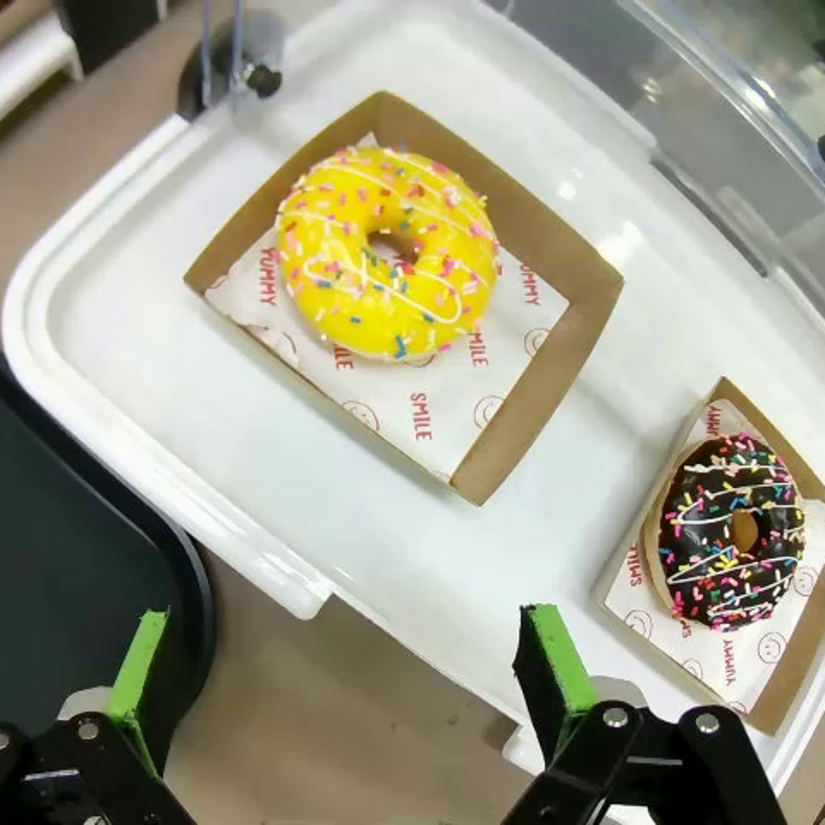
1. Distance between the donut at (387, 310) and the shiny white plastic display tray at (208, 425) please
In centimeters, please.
around 8.2 cm
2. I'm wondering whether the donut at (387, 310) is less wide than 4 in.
yep
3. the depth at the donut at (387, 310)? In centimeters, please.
around 22.9 cm
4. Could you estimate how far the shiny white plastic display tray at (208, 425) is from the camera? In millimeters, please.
around 236 mm
